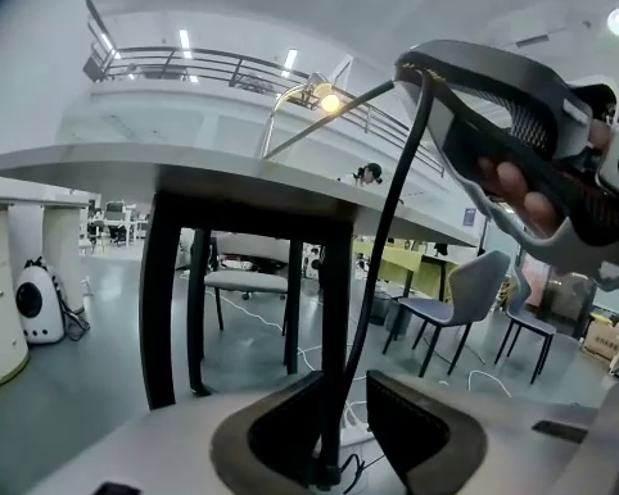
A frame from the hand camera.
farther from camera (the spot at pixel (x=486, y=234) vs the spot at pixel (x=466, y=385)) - The spot at pixel (x=486, y=234).
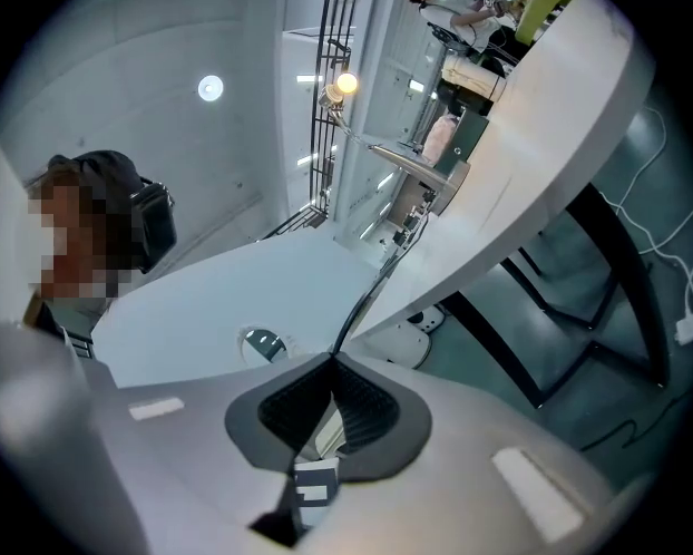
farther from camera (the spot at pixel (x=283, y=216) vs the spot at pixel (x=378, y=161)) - The spot at pixel (x=283, y=216).
